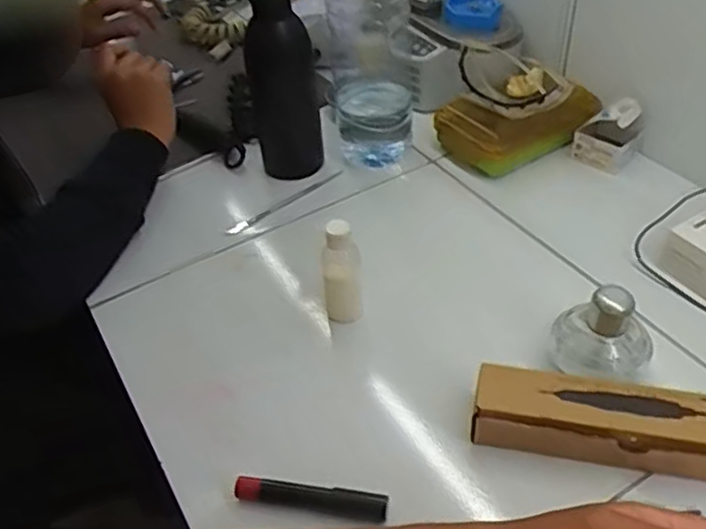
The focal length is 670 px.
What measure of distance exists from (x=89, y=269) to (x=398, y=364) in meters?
0.321

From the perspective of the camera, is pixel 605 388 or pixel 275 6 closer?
pixel 605 388

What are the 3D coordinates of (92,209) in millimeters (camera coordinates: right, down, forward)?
(-268, -57, 689)

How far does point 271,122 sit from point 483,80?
27.6 cm

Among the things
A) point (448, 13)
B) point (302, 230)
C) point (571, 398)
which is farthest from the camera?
point (448, 13)

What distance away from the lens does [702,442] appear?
44.3 centimetres

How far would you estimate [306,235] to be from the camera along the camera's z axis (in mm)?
710

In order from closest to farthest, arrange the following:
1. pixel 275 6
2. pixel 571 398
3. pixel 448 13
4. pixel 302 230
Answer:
pixel 571 398
pixel 275 6
pixel 302 230
pixel 448 13

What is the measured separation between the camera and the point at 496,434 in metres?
0.480

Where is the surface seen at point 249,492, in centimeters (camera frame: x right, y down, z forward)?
(-7.3, 16.0, 47.1)

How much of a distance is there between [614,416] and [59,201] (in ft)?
1.801

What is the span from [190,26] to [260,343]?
611 millimetres

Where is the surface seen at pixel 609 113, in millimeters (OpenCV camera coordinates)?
(272, -161, 710)

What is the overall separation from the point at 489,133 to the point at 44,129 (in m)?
0.588

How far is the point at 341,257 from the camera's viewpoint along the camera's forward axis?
550 millimetres

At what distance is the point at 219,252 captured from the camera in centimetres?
67.0

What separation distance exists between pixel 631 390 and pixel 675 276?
15.3 centimetres

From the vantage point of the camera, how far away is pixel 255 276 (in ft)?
2.134

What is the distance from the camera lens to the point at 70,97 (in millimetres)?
871

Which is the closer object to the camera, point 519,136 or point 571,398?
point 571,398

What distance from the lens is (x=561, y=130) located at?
739 mm

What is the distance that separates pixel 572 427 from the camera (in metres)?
0.462

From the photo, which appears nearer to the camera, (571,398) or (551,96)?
(571,398)
